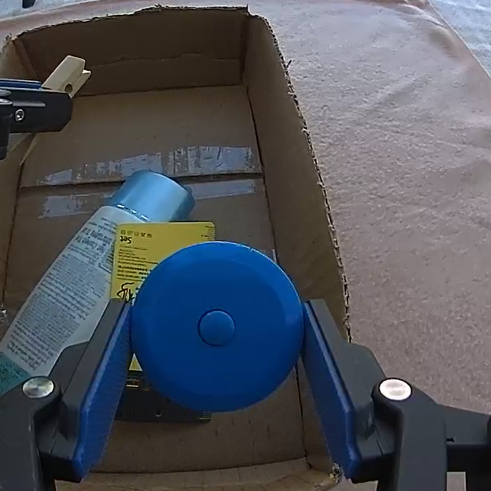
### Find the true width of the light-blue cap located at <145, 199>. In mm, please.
roughly 38mm

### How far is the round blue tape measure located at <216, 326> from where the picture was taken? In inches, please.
roughly 4.1in

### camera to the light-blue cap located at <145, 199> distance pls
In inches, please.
roughly 8.1in

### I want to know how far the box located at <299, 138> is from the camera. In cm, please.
roughly 19.3cm

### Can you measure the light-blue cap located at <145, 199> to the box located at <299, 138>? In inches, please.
roughly 3.2in

